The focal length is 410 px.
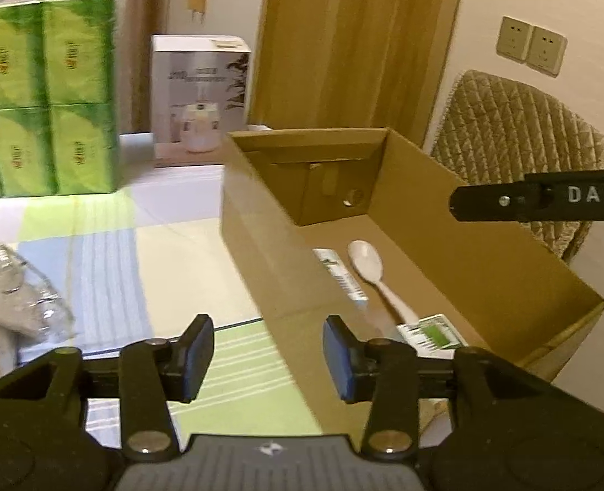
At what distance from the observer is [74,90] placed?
1.328 feet

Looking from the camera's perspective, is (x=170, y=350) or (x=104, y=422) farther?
(x=104, y=422)

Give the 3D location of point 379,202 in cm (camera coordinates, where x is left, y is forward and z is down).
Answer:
(-10.2, 53.5, -5.6)

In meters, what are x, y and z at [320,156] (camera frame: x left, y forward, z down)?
(-0.022, 0.465, -0.102)

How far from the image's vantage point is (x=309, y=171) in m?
0.471

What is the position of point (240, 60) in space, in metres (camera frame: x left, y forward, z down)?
(0.083, 0.526, -0.256)

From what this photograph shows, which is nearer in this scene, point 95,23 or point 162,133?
point 95,23

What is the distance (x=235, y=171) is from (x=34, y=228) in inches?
10.30

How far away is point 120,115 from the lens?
1.583ft

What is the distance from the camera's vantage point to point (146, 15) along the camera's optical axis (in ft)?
3.924

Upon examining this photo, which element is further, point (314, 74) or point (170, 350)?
point (314, 74)

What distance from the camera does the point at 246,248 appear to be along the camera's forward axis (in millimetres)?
394

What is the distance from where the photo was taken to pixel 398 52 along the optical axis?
830 mm

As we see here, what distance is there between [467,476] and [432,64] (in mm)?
1012

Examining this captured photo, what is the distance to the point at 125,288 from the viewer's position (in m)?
0.380

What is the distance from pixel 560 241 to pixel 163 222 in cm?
67.8

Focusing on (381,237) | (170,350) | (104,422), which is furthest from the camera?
(381,237)

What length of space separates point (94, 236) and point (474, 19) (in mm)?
910

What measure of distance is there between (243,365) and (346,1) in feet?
2.258

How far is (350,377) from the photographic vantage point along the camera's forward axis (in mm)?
101

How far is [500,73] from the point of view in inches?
31.03

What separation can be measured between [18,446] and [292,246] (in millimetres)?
243

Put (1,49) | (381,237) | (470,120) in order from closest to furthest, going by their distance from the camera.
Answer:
(1,49)
(381,237)
(470,120)
